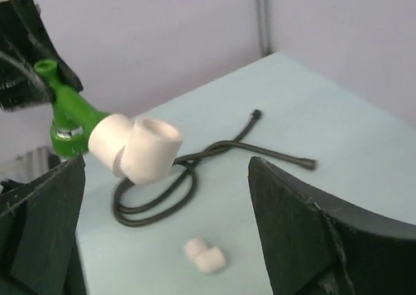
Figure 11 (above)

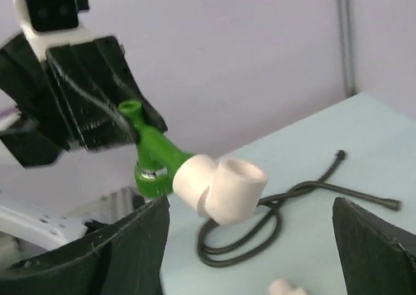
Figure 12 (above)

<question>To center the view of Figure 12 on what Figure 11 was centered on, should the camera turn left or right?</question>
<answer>right</answer>
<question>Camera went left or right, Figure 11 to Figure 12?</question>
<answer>left</answer>
